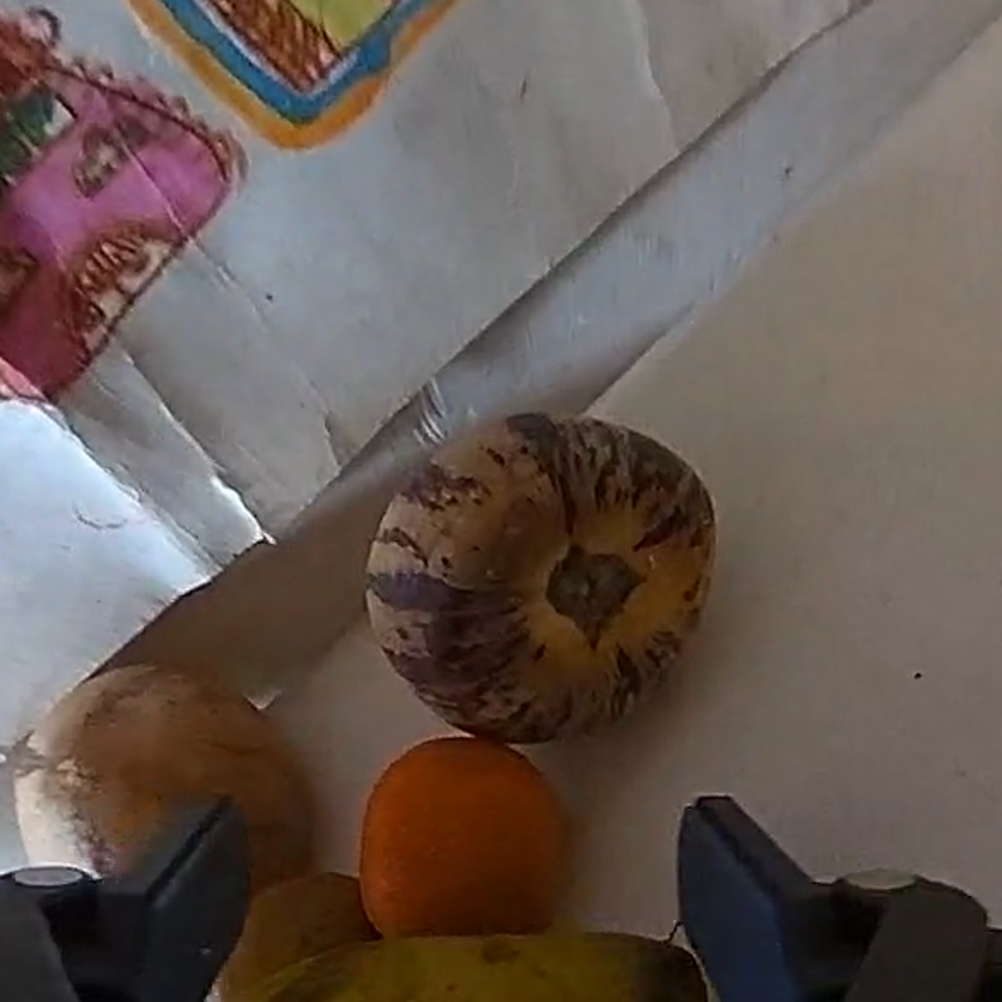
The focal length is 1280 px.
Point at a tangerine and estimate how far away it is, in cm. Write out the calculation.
Pixel: (462, 838)
Endpoints: (358, 837), (571, 837)
Size in pixels = 571 - 358 = 213 px
Real size ≈ 3.0 cm
Depth = focal length × real size / size in pixels = 1280 × 3.0 / 213 = 18.0 cm
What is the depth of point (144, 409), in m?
0.189
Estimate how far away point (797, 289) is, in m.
0.225
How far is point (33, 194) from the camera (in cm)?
16.5
